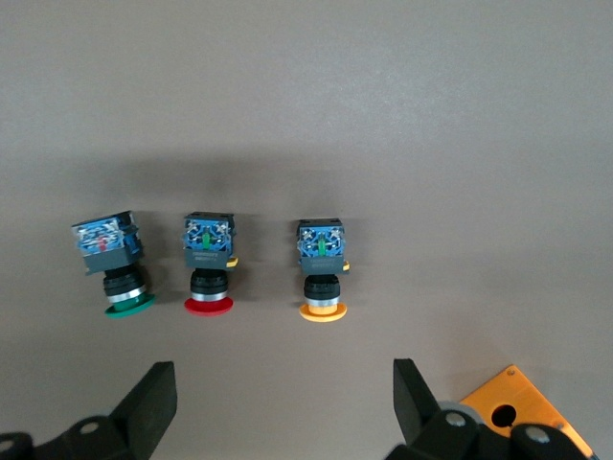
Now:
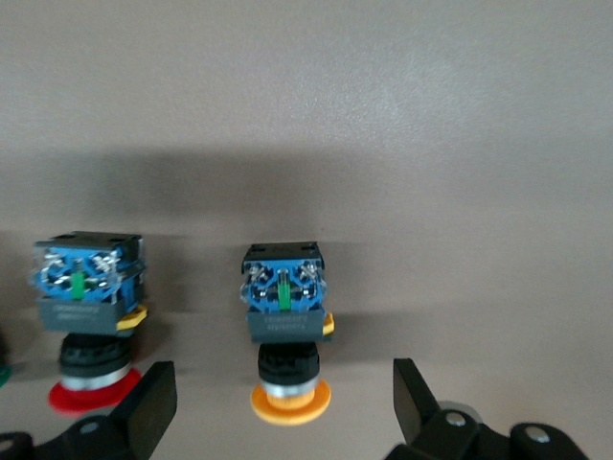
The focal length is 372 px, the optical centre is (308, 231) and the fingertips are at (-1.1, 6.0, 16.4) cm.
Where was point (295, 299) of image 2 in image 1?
[328, 249]
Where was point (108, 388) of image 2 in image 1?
[217, 302]
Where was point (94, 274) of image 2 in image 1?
[215, 235]
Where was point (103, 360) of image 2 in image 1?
[216, 285]
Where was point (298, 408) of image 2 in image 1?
[327, 314]
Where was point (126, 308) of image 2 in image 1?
[229, 255]
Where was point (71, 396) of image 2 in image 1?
[197, 304]
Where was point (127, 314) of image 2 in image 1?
[230, 259]
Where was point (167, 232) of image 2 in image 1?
[248, 212]
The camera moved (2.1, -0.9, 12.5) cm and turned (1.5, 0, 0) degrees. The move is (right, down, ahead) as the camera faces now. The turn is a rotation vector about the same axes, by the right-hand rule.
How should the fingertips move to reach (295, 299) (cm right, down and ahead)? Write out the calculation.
In image 1: (328, 249)
Lens distortion: small
Without the rotation = (328, 249) rotated by (-1.5, 0, 0) degrees = (328, 259)
Disparity in y = 259 − 299 = -40 px
Pixels from centre = 259 − 231 = 28 px
Depth = (focal length × move down − pixels from centre × move ahead) / disparity = (372 × (-0.9) − 28 × 12.5) / (-40) = (-334.8 − 350) / (-40) = -684.8 / (-40) = 17.1 cm
Right of the camera = (x − centre x) × depth / focal length = (295 − 308) × 17.1 / 372 = -0.6 cm
Down from the camera = (y − centre y) × depth / focal length = (299 − 231) × 17.1 / 372 = 3.1 cm
Offset = (right, down, depth) − fingertips = (-0.6, 3.1, 17.1) − (-1.1, 6.0, 16.4) = (0.5, -2.9, 0.7) cm
Is that point where the fingertips would close? no
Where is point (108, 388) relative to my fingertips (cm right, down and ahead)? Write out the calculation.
In image 1: (217, 302)
Lens distortion: small
Without the rotation = (217, 302) rotated by (-1.5, 0, 0) degrees = (217, 312)
Disparity in x = 217 − 108 = 109 px
Pixels from centre = 217 − 308 = -91 px
Depth = (focal length × move right − pixels from centre × move ahead) / disparity = (372 × 2.1 − (-91) × 12.5) / 109 = (781.2 − (-1137.5)) / 109 = 1918.7 / 109 = 17.6 cm
Right of the camera ≈ -9.6 cm
Down from the camera ≈ 7.5 cm
Offset = (right, down, depth) − fingertips = (-9.6, 7.5, 17.6) − (-1.1, 6.0, 16.4) = (-8.5, 1.5, 1.2) cm
Is that point where the fingertips would close? no
